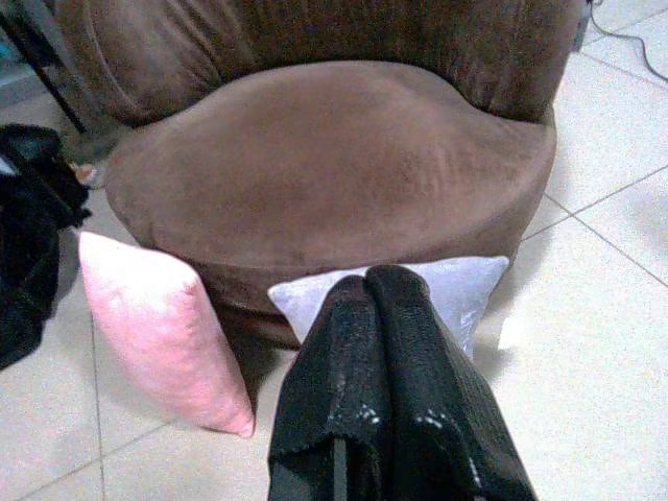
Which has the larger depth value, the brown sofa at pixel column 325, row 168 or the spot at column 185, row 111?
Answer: the spot at column 185, row 111
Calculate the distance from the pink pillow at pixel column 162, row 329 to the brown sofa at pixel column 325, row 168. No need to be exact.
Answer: ~13 inches
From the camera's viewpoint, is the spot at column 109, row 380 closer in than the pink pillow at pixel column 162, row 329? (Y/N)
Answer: N
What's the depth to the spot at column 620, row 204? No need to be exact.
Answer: ~39 inches
